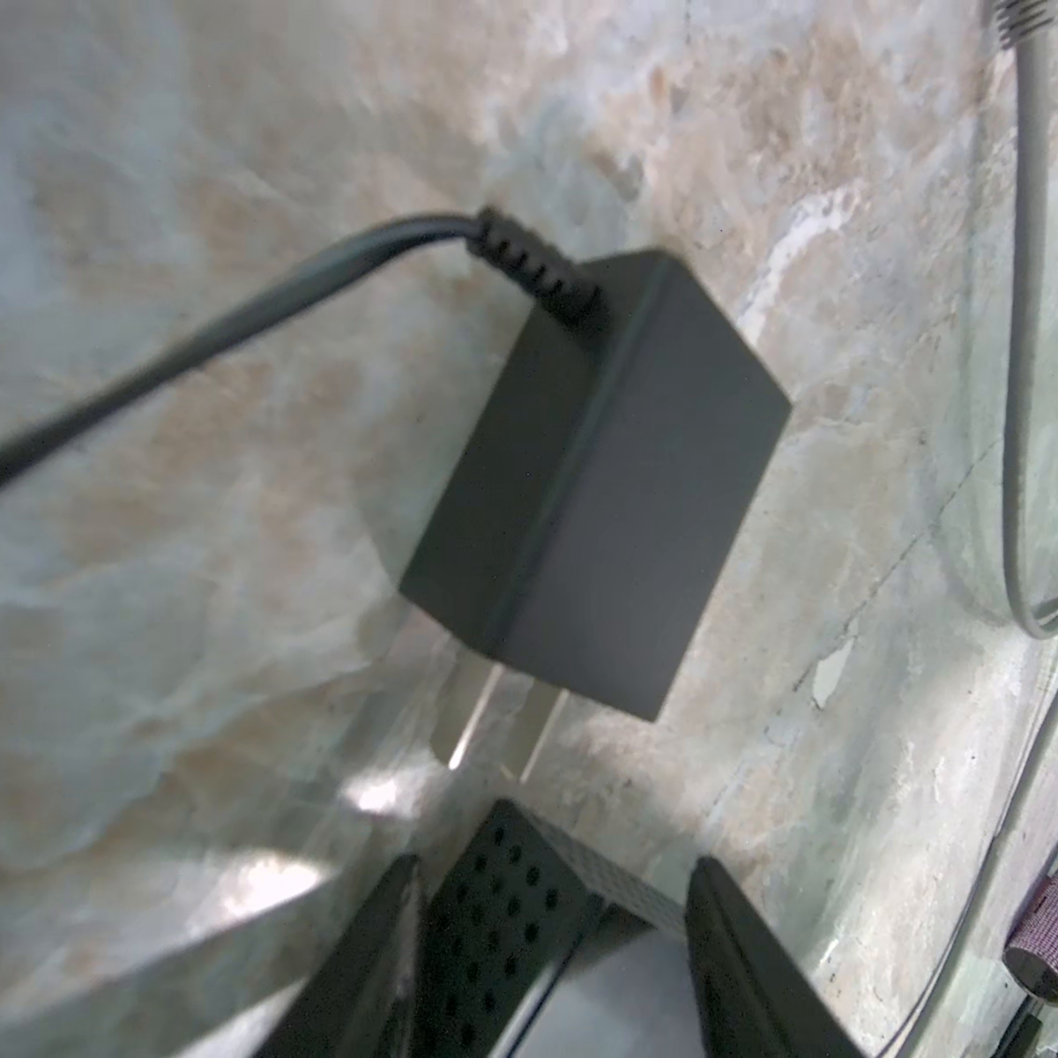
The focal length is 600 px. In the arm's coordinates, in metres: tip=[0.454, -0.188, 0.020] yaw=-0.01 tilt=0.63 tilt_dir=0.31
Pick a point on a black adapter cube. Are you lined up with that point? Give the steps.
Black adapter cube: at (578, 538)
Where the gripper would land if lowered vertically: (550, 887)
Error right in the image ≈ -0.003 m
Error up in the image ≈ 0.056 m
Image right, in the arm's axes = (cos(yaw), sin(yaw)) = (cos(-0.01), sin(-0.01)) = (1.000, -0.010)
Image up, in the arm's axes = (-sin(yaw), cos(yaw)) = (0.010, 1.000)
Move = error right × image right + error up × image up = -0.003 × (1.000, -0.010) + 0.056 × (0.010, 1.000) = (-0.002, 0.056) m
Target = tip + move = (0.454, -0.188) + (-0.002, 0.056) = (0.452, -0.132) m
Distance to move = √((-0.002)² + 0.056²) = 0.056 m
Lined up (within 0.02 m)? 0.056 ≥ 0.02, so no
